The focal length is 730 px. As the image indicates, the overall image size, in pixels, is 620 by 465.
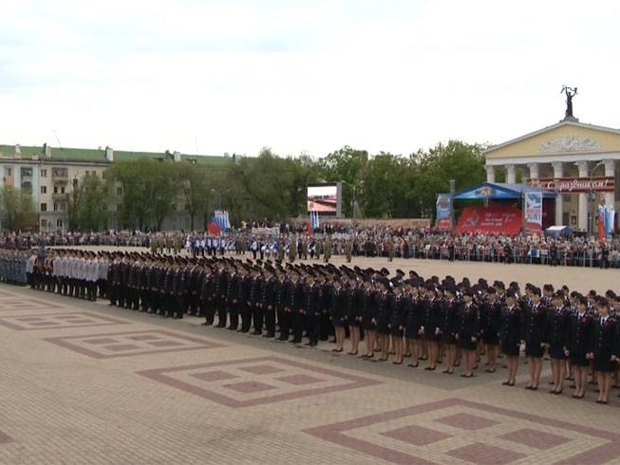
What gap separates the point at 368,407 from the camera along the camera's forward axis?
1077 centimetres

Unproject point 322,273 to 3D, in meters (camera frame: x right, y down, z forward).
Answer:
(0.28, 0.94, 16.63)

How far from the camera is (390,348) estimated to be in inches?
631

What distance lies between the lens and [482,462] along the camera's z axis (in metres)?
8.32

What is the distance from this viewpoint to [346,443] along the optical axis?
29.4 ft

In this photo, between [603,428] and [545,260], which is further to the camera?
[545,260]

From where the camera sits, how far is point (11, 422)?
9.56 metres

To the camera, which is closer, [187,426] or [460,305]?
[187,426]

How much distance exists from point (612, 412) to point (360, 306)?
5.43 metres

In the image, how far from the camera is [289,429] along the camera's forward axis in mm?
9519

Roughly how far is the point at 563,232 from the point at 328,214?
2404 centimetres

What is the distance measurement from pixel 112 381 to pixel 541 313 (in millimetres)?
7257

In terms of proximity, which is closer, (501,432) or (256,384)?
(501,432)

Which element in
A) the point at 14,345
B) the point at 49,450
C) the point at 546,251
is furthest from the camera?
the point at 546,251

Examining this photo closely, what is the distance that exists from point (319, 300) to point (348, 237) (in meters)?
34.9

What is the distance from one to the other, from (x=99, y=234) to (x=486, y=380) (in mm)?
64652

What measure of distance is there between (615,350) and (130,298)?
1553 cm

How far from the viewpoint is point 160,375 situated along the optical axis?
12.8 metres

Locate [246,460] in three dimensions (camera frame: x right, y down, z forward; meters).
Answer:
(-0.71, 2.56, 8.16)

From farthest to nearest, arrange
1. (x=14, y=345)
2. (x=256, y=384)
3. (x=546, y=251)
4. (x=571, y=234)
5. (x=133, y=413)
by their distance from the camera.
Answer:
(x=571, y=234), (x=546, y=251), (x=14, y=345), (x=256, y=384), (x=133, y=413)

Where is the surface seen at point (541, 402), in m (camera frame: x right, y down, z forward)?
(3.56, 2.62, 11.33)

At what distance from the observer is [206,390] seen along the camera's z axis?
38.3 feet

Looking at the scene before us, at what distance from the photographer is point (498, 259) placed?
43488 millimetres
